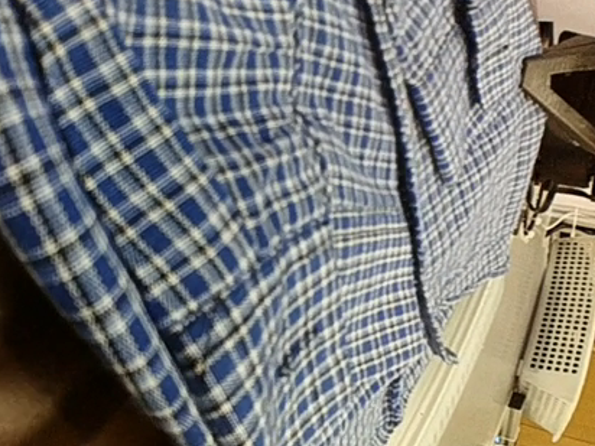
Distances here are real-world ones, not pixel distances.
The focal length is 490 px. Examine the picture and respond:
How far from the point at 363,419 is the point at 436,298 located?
0.07 metres

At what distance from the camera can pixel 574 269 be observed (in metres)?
0.75

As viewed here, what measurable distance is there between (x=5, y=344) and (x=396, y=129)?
0.426 feet

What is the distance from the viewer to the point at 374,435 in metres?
0.18

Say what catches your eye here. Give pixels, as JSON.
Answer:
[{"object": "cloth", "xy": [213, 166]}]

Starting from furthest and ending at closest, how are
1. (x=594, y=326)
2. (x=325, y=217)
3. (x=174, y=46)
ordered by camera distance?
(x=594, y=326), (x=325, y=217), (x=174, y=46)

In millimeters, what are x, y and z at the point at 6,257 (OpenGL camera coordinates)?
(-51, -6, -75)

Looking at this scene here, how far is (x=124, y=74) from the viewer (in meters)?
0.07

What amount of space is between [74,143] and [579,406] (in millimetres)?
2999

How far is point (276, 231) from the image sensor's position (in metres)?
0.10

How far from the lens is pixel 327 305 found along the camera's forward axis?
12.1 cm

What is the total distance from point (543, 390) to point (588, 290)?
18.2 cm

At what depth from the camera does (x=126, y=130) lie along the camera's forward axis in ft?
0.24

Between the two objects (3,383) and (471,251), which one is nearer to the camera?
(3,383)

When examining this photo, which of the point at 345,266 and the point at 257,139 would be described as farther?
the point at 345,266

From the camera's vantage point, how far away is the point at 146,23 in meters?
0.08

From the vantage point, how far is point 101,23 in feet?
0.22

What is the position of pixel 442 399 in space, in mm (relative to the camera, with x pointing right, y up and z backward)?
(105, -124, -322)
